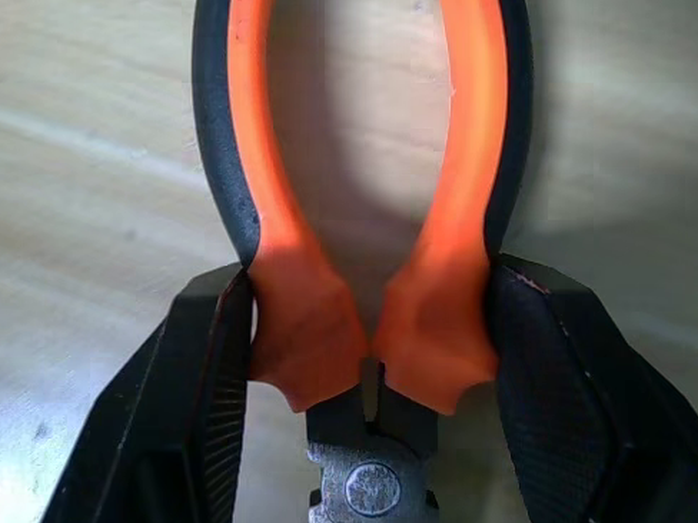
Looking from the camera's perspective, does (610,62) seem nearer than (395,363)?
No

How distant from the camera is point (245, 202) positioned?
86 millimetres

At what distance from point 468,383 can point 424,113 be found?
0.169 feet

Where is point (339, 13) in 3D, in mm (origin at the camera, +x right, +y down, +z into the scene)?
(-2, -49, 110)

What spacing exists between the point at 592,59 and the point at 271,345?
0.264 ft

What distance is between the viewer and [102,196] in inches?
4.36

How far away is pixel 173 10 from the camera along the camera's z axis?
0.111 m

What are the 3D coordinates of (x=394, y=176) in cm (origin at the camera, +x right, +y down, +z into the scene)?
(0.9, -1.6, 10.8)

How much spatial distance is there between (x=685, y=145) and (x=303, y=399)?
3.31 inches

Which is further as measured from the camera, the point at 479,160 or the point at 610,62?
the point at 610,62

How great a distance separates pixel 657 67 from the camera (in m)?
0.108

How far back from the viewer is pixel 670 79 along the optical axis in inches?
4.24

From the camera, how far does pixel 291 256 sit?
3.41 inches

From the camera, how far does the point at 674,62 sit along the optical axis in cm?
10.8

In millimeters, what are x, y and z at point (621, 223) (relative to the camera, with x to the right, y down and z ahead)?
(50, -7, 107)

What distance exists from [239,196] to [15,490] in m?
0.076

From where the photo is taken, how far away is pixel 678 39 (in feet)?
0.354

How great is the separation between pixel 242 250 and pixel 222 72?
2.8cm

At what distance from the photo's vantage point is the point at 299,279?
0.286 feet

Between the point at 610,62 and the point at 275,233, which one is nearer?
the point at 275,233

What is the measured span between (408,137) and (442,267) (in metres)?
0.033
